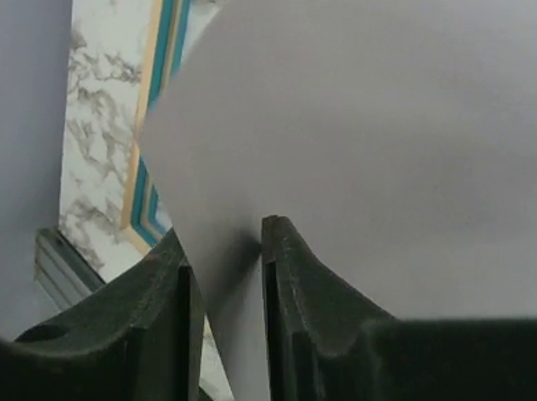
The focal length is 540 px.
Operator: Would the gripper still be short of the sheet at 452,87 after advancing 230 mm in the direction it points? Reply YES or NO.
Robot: NO.
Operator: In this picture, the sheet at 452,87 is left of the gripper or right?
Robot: Right.
